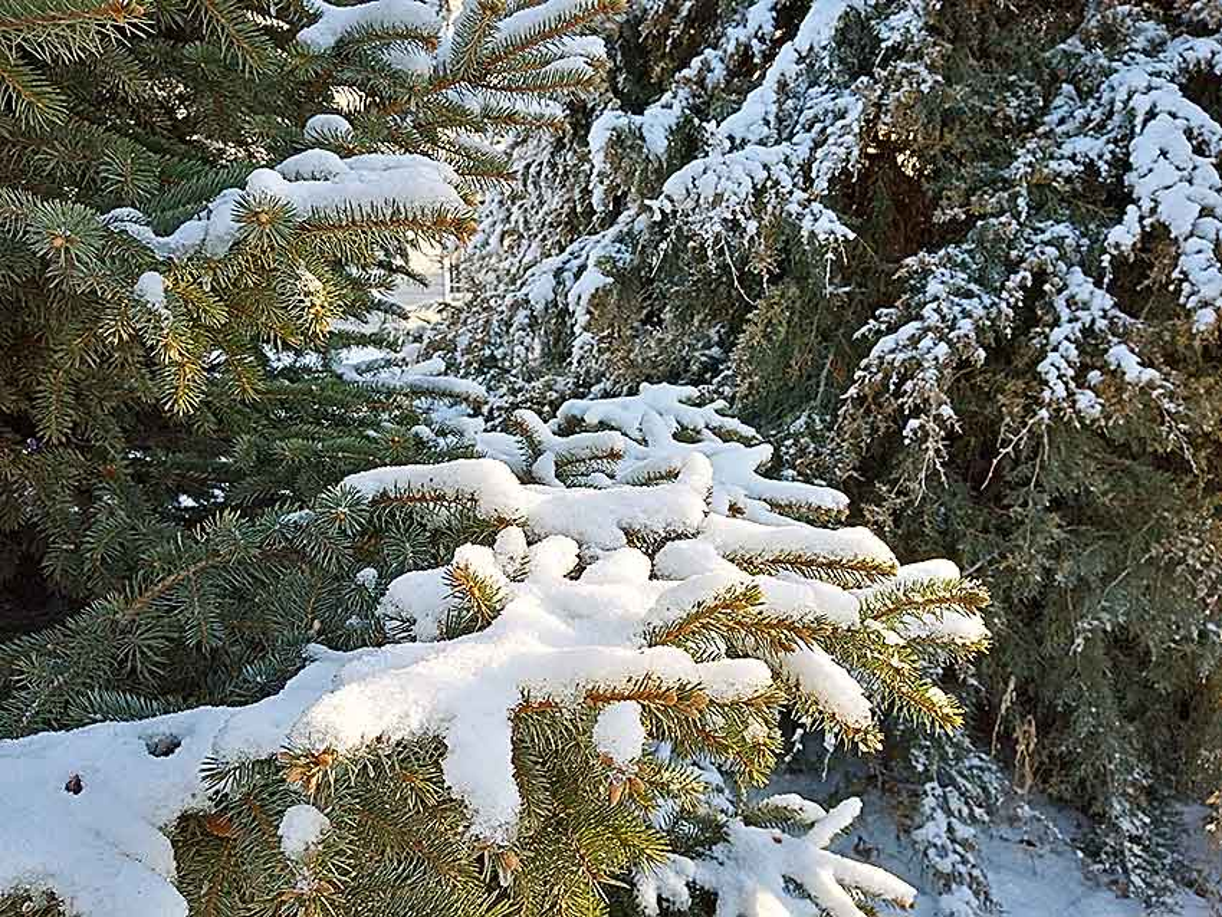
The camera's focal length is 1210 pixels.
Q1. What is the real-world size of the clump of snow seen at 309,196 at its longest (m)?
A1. 0.38 metres

